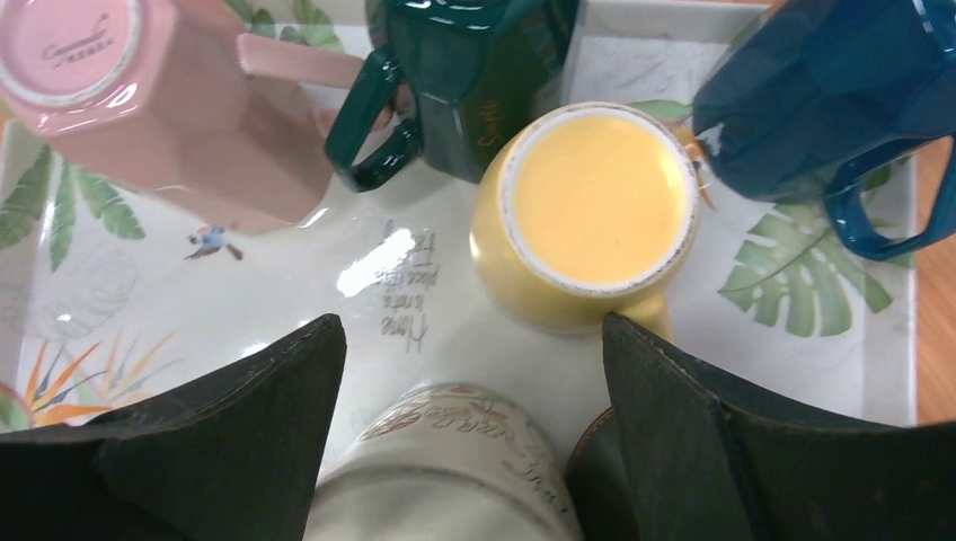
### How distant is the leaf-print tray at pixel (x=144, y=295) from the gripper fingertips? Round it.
About 0.19 meters straight-line.

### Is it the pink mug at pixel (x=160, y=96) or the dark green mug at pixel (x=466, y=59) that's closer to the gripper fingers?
Pretty sure it's the dark green mug.

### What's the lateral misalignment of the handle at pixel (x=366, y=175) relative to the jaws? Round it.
Just about 0.04 meters to the left.

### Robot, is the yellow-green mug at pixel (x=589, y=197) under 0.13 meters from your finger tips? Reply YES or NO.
YES

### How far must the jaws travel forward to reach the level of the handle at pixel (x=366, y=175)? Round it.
0.08 meters forward.

